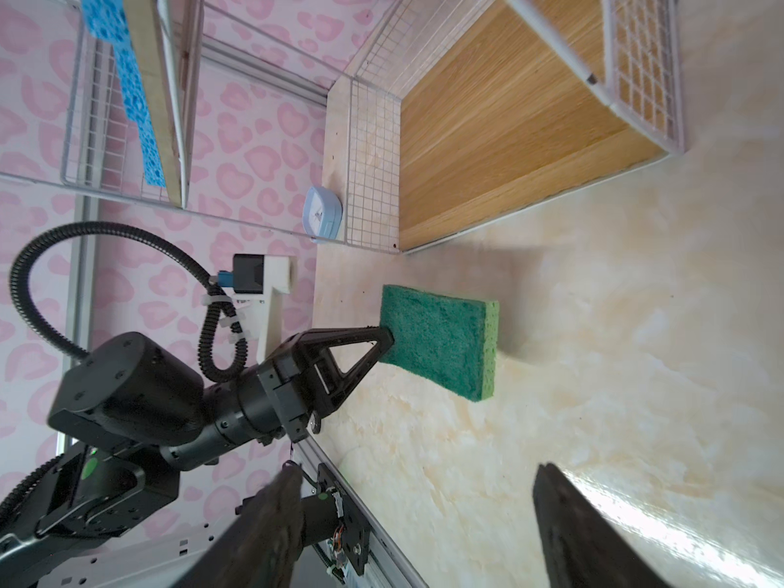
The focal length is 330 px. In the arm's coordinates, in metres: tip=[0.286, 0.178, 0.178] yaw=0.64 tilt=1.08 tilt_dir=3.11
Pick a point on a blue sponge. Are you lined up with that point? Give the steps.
Blue sponge: pixel (116, 35)
Spot straight below the gripper: (665, 412)
Error right in the picture ≈ -0.077 m
Error up in the picture ≈ 0.146 m
Picture right, in the arm's axes = (cos(yaw), sin(yaw)) = (cos(0.64), sin(0.64)) = (0.802, 0.597)
Picture up, in the arm's axes = (-sin(yaw), cos(yaw)) = (-0.597, 0.802)
Move = error right · picture right + error up · picture up = -0.077 · (0.802, 0.597) + 0.146 · (-0.597, 0.802) = (-0.149, 0.071) m
Target = tip + move = (0.286, 0.178) + (-0.149, 0.071) = (0.137, 0.249) m
Length of the move = √((-0.149)² + 0.071²) = 0.165 m
Lined up (within 0.02 m)? 0.165 ≥ 0.02, so no
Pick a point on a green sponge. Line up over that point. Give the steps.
Green sponge: pixel (442, 327)
Spot straight below the gripper: (665, 412)
Error right in the picture ≈ -0.122 m
Error up in the picture ≈ 0.047 m
Picture right, in the arm's axes = (cos(yaw), sin(yaw)) = (cos(0.64), sin(0.64)) = (0.802, 0.597)
Picture up, in the arm's axes = (-sin(yaw), cos(yaw)) = (-0.597, 0.802)
Move = error right · picture right + error up · picture up = -0.122 · (0.802, 0.597) + 0.047 · (-0.597, 0.802) = (-0.126, -0.035) m
Target = tip + move = (0.286, 0.178) + (-0.126, -0.035) = (0.160, 0.143) m
Length of the move = √((-0.126)² + (-0.035)²) = 0.131 m
Lined up before moving (within 0.02 m)? 0.131 ≥ 0.02, so no
